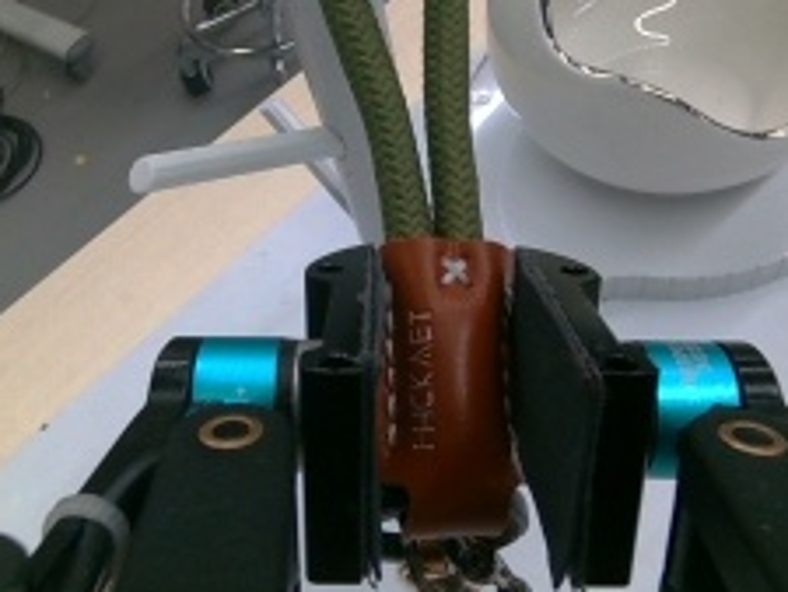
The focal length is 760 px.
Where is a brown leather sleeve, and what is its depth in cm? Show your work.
Position in the image: (446, 425)
Endpoints: (438, 241), (452, 535)
Span in pixels = √((452 − 438)² + (535 − 241)²) = 294 px
Actual span ≈ 3.9 cm
Depth = focal length × actual span ÷ span in pixels = 760 × 3.9 ÷ 294 = 10.1 cm
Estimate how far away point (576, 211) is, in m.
0.30
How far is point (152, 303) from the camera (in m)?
0.35
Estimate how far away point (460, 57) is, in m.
0.12
